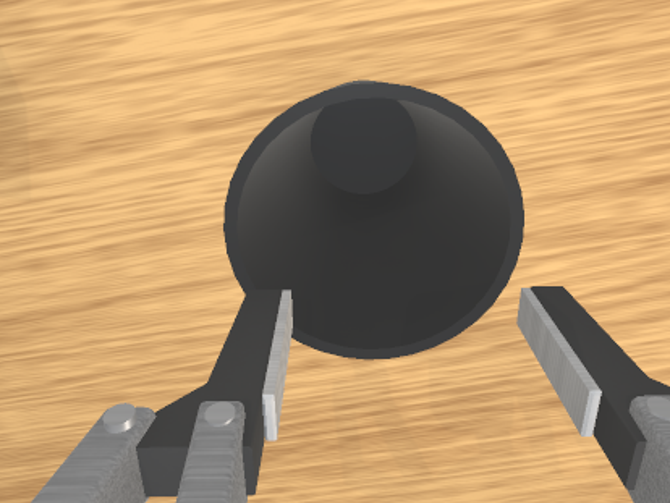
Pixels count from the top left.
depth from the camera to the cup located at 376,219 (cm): 18.0
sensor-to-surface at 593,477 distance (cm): 26.4
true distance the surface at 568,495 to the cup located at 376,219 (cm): 19.1
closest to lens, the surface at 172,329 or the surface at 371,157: surface at 371,157
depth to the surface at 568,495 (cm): 27.0
